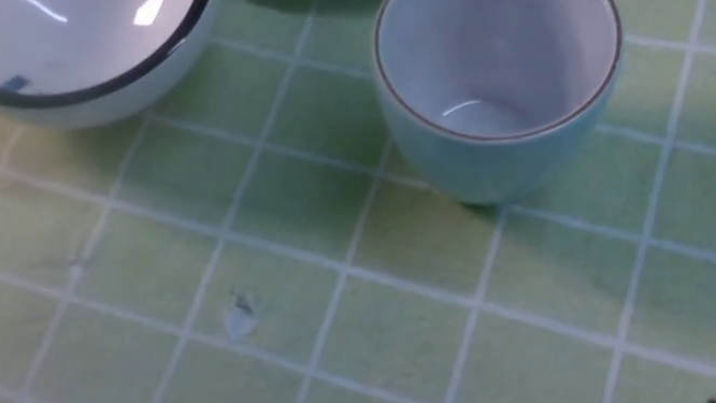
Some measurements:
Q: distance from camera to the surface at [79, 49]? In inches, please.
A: Depth: 14.9in.
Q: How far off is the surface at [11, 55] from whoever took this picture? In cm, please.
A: Its depth is about 36.9cm.
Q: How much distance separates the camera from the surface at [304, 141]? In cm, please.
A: Depth: 37.3cm.
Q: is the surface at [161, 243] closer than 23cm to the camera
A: No
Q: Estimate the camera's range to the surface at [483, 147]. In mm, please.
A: Its depth is about 285mm.
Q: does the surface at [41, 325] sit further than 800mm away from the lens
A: No
